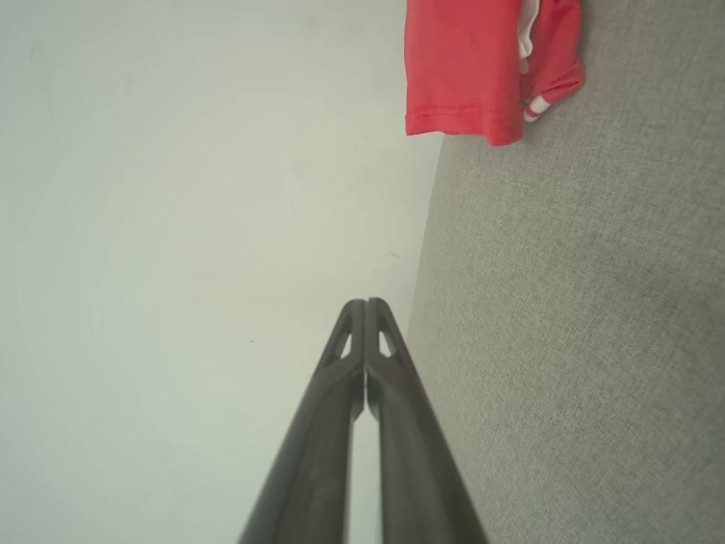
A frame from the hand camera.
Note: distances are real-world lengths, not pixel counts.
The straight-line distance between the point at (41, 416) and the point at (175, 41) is 0.57 metres.
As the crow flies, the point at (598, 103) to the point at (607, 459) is 0.17 metres.
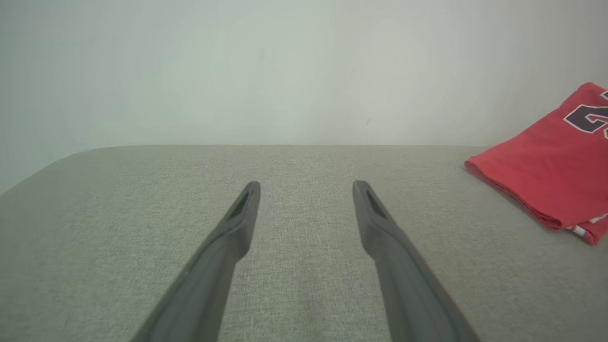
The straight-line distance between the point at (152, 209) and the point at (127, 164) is 0.14 metres.
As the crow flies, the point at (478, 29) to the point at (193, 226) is 0.72 metres.
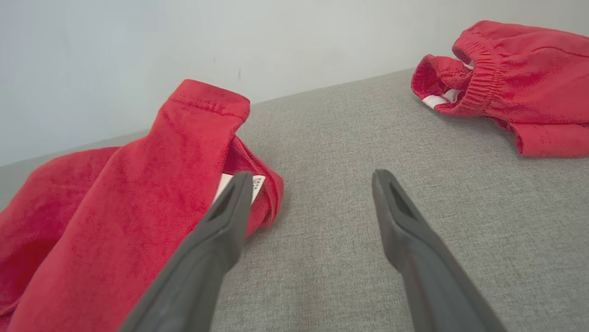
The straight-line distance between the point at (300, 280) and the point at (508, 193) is 0.14 metres.
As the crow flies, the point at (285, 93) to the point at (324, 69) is 0.09 metres.
